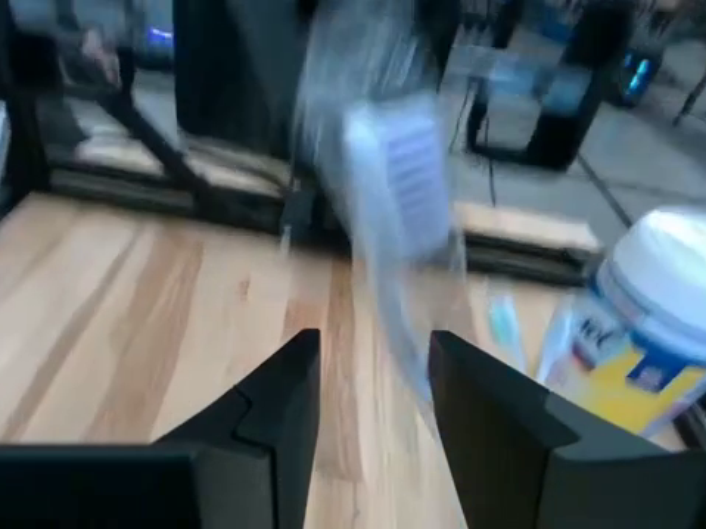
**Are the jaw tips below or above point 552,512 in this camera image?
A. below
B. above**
B.

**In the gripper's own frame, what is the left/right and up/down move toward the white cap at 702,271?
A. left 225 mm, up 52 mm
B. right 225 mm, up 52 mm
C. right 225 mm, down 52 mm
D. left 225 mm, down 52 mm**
C.

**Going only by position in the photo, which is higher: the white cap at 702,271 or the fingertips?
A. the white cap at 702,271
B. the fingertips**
A.

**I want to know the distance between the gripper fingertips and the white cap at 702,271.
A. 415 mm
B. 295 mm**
B.

